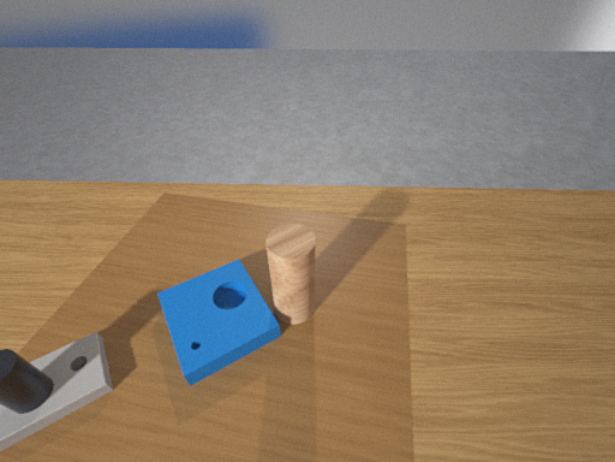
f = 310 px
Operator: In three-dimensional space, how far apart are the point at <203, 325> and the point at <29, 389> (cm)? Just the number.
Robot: 10.8
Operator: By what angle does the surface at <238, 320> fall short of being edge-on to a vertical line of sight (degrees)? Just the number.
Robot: 90
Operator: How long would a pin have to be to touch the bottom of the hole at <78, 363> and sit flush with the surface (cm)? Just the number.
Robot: 1.0
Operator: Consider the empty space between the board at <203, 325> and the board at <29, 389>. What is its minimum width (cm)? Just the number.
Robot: 4.8
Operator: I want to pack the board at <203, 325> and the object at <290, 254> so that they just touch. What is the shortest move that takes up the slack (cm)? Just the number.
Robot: 0.6
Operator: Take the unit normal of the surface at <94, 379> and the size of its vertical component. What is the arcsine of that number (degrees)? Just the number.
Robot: 90
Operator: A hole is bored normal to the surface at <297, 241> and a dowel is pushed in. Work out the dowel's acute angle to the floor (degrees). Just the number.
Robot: 90
